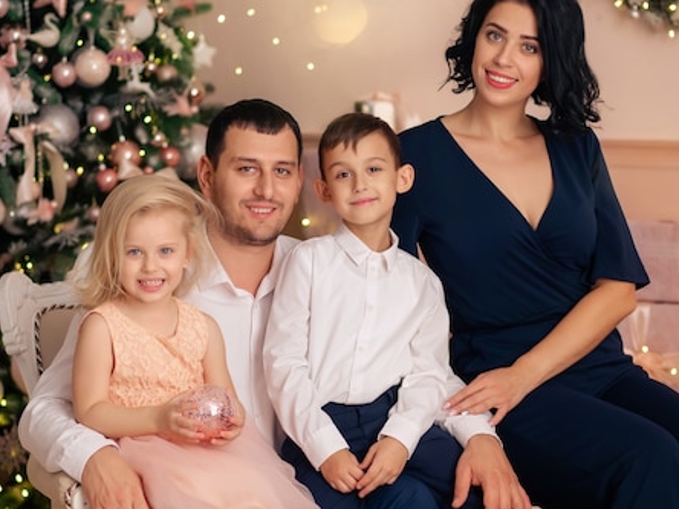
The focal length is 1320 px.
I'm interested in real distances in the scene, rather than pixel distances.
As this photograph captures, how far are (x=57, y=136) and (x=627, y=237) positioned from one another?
1.68 meters

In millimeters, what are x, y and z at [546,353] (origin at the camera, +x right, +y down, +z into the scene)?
(419, 201, 2661)

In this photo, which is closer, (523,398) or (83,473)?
(83,473)

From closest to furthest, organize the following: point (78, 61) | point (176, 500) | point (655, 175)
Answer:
1. point (176, 500)
2. point (78, 61)
3. point (655, 175)

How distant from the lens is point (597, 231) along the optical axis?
281 centimetres

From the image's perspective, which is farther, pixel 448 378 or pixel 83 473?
pixel 448 378

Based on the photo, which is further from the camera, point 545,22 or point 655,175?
point 655,175

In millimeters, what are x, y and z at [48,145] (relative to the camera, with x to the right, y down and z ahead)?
(-815, -304, 3698)

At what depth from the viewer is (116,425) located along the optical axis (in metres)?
2.32

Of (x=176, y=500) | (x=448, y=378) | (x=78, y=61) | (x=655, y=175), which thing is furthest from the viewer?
(x=655, y=175)

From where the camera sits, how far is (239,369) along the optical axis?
2.67 m

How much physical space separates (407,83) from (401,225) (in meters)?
2.08

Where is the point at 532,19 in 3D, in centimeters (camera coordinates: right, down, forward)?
(41, -49, 276)

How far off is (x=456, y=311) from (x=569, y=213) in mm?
313

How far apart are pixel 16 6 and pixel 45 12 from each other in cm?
11

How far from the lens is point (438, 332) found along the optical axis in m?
2.61

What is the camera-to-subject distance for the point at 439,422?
2.57 meters

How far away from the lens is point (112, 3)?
381 cm

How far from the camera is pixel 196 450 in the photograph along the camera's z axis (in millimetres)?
2276

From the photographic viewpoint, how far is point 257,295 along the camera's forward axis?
2.69m

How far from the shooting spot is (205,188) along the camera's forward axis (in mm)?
2774

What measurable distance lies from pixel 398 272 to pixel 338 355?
8.7 inches

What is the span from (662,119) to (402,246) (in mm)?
2061
